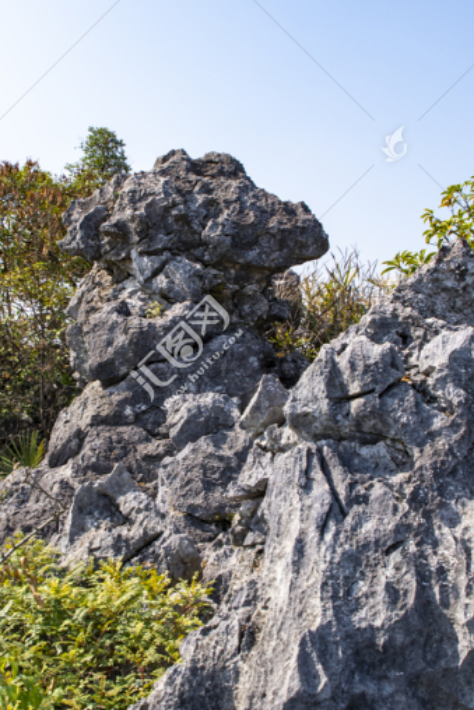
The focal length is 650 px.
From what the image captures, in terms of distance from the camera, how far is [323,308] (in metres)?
8.08

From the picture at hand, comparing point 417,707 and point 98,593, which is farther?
point 98,593

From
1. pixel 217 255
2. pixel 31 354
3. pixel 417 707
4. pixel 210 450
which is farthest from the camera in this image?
pixel 31 354

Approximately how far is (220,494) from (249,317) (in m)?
2.34

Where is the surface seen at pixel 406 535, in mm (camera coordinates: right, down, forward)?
(896, 966, 3589)

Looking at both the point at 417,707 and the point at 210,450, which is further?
the point at 210,450

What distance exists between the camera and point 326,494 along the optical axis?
376 centimetres

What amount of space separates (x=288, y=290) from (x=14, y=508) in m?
4.33

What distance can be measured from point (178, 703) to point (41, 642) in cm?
94

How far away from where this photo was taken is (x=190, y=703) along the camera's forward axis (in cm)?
344

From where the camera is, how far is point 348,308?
8.12 metres

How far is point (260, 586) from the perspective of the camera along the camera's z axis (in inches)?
146

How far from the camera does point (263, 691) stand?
3.33 m

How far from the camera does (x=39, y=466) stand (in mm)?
6341

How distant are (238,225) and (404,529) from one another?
3.91 meters

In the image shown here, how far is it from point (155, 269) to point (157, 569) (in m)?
3.19

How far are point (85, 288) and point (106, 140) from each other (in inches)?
308

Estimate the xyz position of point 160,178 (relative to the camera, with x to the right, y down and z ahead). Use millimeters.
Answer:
(-828, -1887, 6911)

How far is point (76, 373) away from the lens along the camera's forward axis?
701 centimetres

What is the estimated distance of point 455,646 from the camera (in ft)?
10.8

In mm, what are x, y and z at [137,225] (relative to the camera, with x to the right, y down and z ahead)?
(-1041, -1350, 6736)

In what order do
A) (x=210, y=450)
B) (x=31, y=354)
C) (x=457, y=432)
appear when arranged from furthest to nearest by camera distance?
(x=31, y=354) → (x=210, y=450) → (x=457, y=432)
